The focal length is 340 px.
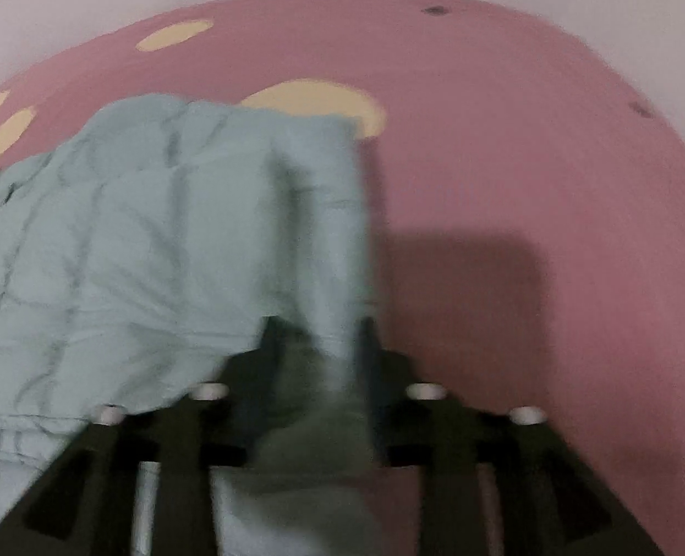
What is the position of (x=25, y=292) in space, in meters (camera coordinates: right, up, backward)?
(-0.172, -0.013, -0.126)

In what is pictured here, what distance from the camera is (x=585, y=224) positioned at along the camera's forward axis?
19.7 cm

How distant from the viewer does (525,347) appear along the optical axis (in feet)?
0.506

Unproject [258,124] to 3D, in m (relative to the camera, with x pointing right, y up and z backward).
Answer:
(-0.044, 0.081, -0.164)

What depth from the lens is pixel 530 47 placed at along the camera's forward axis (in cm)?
36.8

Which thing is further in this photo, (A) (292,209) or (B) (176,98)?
(B) (176,98)

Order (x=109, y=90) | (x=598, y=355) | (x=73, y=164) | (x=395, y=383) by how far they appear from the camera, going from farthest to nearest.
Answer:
(x=109, y=90) → (x=73, y=164) → (x=598, y=355) → (x=395, y=383)

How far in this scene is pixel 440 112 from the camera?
24.8 cm

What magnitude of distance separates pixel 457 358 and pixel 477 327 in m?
0.020

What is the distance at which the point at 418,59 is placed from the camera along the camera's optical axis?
297 millimetres

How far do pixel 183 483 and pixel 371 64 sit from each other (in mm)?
344

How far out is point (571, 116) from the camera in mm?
272

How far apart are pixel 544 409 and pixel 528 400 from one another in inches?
0.45

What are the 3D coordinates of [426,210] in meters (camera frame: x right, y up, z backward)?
(0.050, 0.039, -0.195)

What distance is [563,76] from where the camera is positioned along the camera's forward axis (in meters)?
0.328

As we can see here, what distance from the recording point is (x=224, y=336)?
0.397 ft

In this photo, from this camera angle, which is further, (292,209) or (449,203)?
(449,203)

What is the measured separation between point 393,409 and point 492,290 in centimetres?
11.7

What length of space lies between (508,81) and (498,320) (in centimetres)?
28.2

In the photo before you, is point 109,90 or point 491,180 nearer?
point 491,180

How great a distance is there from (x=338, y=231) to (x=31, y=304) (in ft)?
0.544

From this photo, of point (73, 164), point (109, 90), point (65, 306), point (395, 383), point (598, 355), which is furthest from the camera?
point (109, 90)

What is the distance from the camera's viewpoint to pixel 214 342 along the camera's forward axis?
12.0cm
